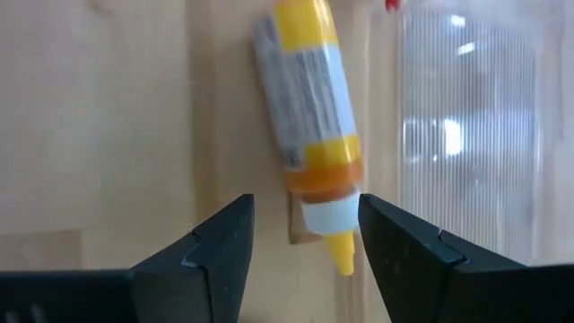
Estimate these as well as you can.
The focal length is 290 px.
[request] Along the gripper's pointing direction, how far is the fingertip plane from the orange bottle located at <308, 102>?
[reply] Approximately 11 mm
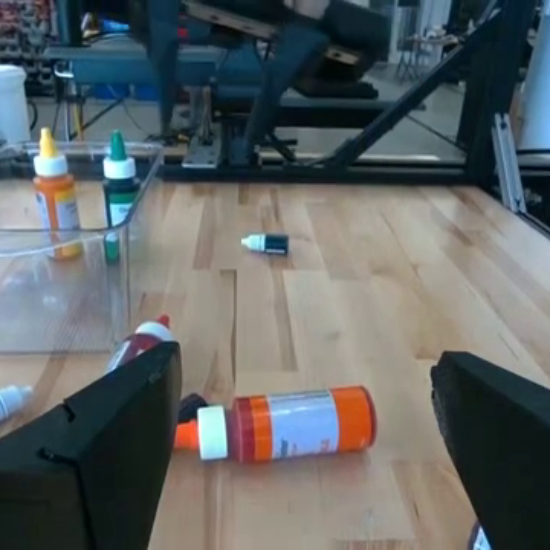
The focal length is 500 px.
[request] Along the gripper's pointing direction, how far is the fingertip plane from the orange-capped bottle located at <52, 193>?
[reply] Approximately 295 mm
